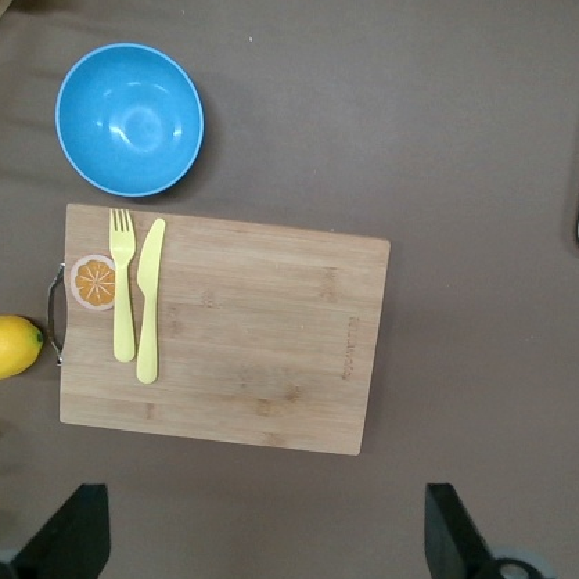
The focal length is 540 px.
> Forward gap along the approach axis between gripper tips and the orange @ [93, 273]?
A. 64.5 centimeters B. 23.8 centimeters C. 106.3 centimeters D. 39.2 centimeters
D
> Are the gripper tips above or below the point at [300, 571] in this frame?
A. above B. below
A
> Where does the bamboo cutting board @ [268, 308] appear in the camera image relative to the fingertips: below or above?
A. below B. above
B
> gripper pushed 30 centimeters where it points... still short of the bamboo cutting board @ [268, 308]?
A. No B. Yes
B
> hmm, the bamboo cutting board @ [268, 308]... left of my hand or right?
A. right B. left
B
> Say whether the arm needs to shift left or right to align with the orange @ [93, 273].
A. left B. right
A
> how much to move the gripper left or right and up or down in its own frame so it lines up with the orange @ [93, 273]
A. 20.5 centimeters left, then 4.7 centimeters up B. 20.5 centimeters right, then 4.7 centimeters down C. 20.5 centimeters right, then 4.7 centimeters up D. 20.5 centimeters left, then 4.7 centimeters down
A
